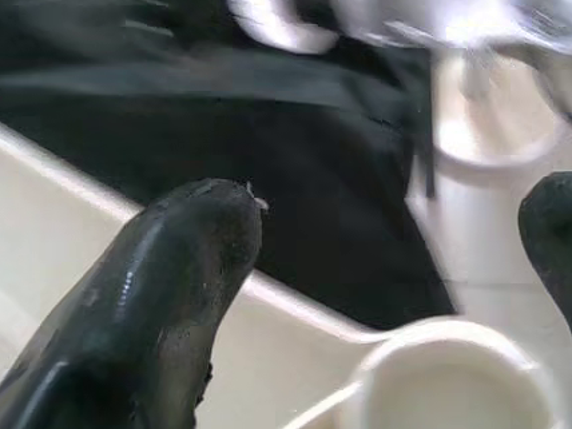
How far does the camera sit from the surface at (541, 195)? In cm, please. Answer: 9 centimeters
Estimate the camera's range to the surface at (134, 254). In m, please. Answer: 0.07 meters
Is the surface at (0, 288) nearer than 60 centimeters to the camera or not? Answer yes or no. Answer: Yes
